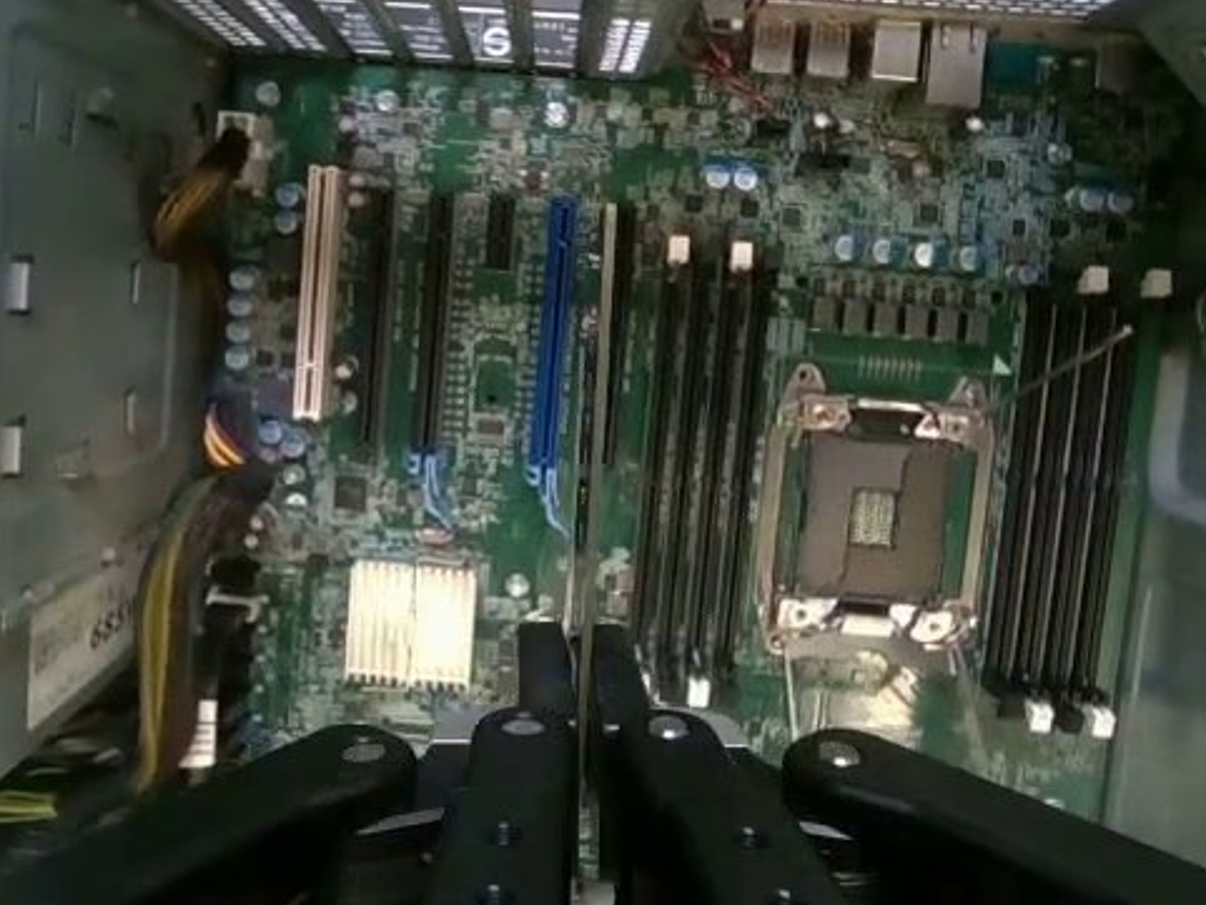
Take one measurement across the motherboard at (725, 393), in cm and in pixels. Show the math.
Actual span ~ 31.7 cm
Endpoints: (224, 351), (1146, 430)
Span in the image = sqrt((1146 - 224)**2 + (430 - 351)**2) = 925 px
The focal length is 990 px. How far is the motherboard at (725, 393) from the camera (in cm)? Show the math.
Depth = focal length * actual span / span in the image = 990 * 31.7 / 925 = 33.9 cm
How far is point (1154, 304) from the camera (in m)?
0.322
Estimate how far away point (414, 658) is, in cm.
34.5
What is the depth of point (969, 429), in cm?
33.4
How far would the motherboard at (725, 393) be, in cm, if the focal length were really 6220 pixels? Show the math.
Depth = focal length * actual span / span in the image = 6220 * 31.7 / 925 = 213.2 cm
